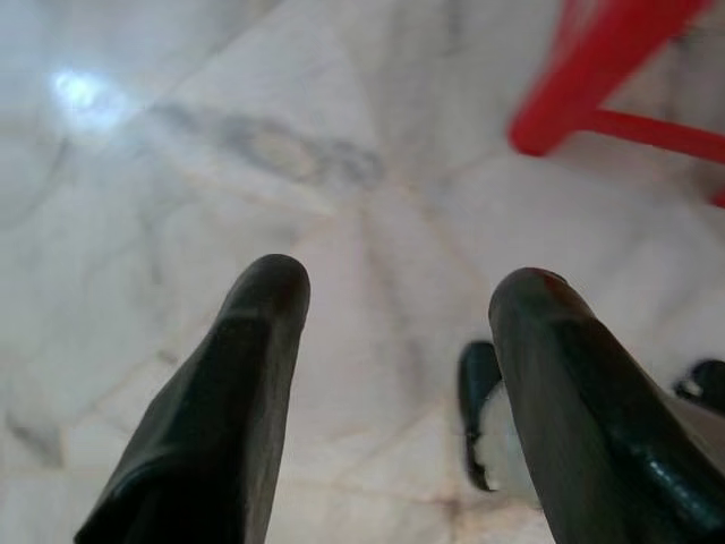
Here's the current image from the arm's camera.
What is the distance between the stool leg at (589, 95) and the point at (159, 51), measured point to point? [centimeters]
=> 66.3 centimetres.
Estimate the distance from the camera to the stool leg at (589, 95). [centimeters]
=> 49.2 centimetres.
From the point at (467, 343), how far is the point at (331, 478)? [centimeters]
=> 26.7 centimetres.
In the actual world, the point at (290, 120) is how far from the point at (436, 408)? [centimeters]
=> 47.2 centimetres.
